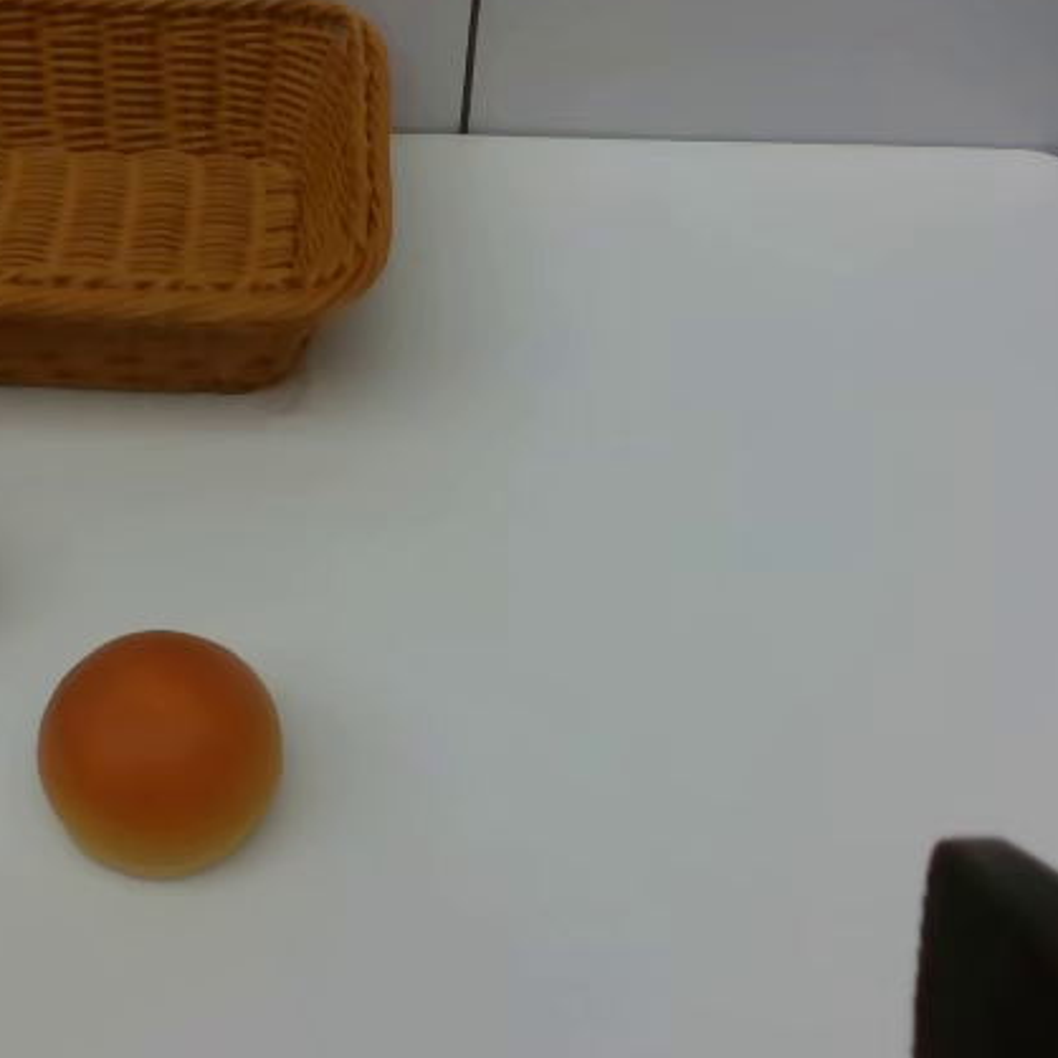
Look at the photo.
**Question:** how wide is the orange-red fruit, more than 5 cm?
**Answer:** Yes

